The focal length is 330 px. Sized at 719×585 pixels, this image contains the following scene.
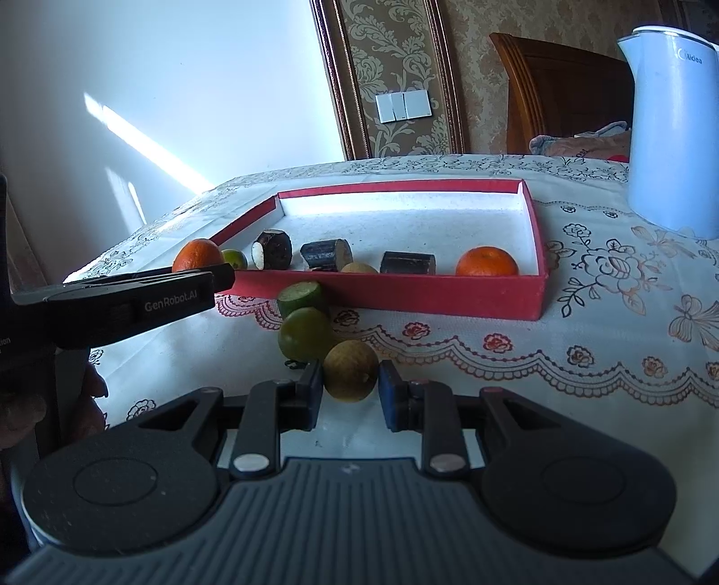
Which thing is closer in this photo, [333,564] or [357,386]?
[333,564]

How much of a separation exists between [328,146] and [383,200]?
69.2 cm

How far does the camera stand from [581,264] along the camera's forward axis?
22.7 centimetres

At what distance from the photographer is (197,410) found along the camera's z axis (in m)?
0.074

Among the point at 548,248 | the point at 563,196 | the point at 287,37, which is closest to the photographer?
the point at 548,248

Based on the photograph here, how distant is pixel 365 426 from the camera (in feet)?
0.519

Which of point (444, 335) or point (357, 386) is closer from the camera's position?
point (357, 386)

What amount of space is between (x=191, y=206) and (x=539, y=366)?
2.503 feet

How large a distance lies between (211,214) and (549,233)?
546 mm

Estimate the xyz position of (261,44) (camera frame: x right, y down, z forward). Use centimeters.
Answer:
(-26.5, -72.3, 78.6)

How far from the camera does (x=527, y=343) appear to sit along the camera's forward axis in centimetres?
17.9

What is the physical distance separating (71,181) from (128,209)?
26.2cm

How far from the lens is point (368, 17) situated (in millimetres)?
764

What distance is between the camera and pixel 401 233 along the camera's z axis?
0.330 meters

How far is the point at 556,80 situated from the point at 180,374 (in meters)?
1.444

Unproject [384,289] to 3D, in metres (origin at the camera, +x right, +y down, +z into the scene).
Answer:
(0.023, 0.002, 0.219)

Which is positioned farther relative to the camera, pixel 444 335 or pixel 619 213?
pixel 619 213

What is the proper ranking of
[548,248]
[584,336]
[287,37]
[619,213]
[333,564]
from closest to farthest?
[333,564] → [584,336] → [548,248] → [619,213] → [287,37]

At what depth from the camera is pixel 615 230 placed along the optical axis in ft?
0.850

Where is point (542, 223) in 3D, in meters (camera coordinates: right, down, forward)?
(0.197, -0.064, 0.297)

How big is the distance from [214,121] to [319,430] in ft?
3.279

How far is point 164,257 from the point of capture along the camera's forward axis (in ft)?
1.436

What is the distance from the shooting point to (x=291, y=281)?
0.245 m
